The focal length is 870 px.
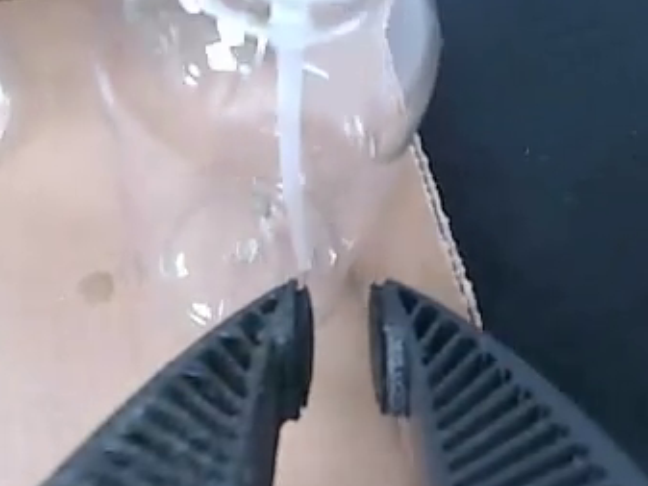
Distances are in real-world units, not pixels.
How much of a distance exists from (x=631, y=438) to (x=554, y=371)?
2.1 cm

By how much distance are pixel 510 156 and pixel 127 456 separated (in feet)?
0.416

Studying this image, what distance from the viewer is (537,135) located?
0.662 feet

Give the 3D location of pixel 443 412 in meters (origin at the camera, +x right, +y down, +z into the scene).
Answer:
(0.014, 0.020, 0.104)

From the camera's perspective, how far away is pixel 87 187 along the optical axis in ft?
0.583

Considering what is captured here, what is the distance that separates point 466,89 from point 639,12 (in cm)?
5.5

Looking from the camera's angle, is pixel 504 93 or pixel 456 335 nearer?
pixel 456 335

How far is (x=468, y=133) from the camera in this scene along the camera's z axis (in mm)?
201

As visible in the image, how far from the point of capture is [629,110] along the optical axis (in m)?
0.207

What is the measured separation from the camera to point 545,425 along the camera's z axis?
0.330ft

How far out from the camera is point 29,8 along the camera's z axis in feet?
0.643

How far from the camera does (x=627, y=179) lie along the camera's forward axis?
0.200 meters

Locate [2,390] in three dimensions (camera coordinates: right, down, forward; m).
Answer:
(-0.056, 0.026, 0.161)

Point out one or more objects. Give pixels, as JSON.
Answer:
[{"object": "capped bottle", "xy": [266, 75]}]

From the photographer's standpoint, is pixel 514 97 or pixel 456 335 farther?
pixel 514 97

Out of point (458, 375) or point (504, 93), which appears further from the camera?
point (504, 93)

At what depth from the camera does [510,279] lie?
18.8cm

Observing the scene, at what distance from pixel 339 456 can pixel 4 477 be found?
0.190 ft
